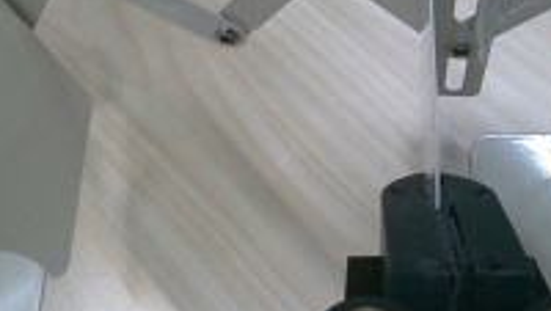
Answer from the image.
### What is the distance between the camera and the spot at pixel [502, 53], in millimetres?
251 millimetres

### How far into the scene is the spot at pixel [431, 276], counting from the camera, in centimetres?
7.6 centimetres

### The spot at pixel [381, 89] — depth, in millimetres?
256 millimetres

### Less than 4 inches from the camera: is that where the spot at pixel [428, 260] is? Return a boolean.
true

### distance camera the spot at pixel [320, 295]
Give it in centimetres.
22.9 centimetres

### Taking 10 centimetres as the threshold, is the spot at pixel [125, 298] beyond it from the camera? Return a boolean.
true

